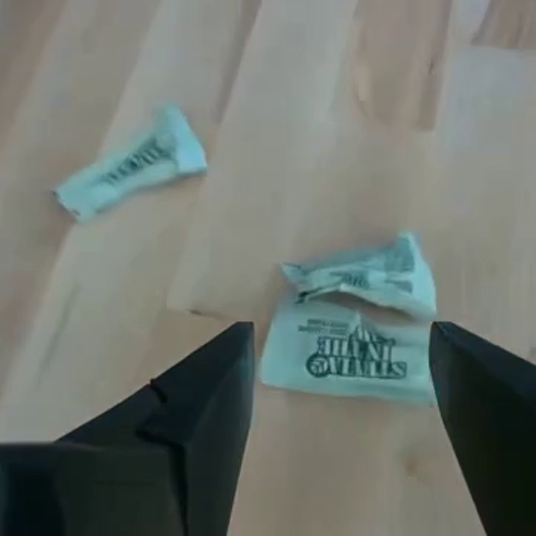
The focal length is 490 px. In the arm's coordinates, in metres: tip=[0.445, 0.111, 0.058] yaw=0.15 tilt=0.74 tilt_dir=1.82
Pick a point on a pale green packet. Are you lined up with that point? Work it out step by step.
Pale green packet: at (337, 355)
Where the gripper would land if lowered straight down: (353, 383)
Gap right in the picture ~ -0.005 m
Gap up in the picture ~ 0.009 m
Picture right, in the arm's axes = (cos(yaw), sin(yaw)) = (cos(0.15), sin(0.15)) = (0.989, 0.149)
Picture up, in the arm's axes = (-sin(yaw), cos(yaw)) = (-0.149, 0.989)
Move = gap right * picture right + gap up * picture up = -0.005 * (0.989, 0.149) + 0.009 * (-0.149, 0.989) = (-0.006, 0.008) m
Goal = tip + move = (0.445, 0.111) + (-0.006, 0.008) = (0.439, 0.119) m
Distance to move = sqrt((-0.006)**2 + 0.008**2) = 0.010 m
Lined up (within 0.02 m)? 0.010 < 0.02, so yes
